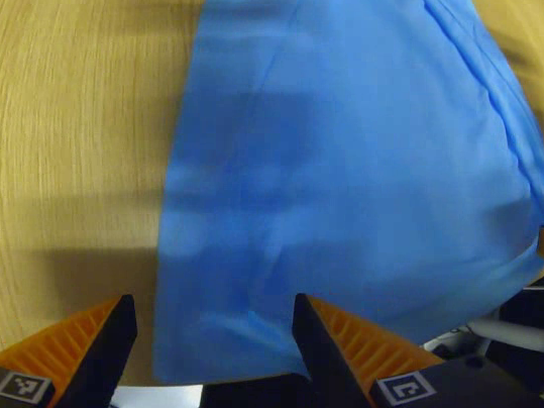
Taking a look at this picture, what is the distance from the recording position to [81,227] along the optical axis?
15.2 cm

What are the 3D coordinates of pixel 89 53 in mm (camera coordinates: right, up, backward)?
(-107, 104, -152)

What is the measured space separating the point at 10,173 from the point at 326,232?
19.0 centimetres

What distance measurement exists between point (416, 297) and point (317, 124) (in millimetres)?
151

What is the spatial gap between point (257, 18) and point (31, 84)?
154 mm

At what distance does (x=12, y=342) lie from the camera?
0.441ft

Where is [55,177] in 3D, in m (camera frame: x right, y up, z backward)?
(-0.118, 0.015, -0.147)

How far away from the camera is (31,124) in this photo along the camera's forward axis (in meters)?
0.143

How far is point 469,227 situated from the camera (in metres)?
0.220

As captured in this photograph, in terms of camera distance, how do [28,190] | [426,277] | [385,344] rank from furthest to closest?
[426,277] > [28,190] > [385,344]

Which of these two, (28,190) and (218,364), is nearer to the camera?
(28,190)

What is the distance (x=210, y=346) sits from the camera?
6.72 inches

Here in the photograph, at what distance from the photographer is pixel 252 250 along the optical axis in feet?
0.578

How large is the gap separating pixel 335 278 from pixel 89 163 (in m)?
0.162

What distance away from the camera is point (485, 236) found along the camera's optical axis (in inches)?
8.91

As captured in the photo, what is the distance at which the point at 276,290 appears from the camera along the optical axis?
0.595 feet

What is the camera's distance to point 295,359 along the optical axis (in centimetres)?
18.1

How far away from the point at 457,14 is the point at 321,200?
25.6 cm

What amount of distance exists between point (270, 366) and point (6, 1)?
0.347 meters

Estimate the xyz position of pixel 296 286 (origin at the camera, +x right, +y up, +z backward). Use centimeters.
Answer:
(1.5, -5.5, -18.4)

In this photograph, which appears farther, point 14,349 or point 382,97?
point 382,97

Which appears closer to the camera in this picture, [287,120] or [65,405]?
[65,405]

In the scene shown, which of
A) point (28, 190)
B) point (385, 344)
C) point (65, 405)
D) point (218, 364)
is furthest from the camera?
point (218, 364)
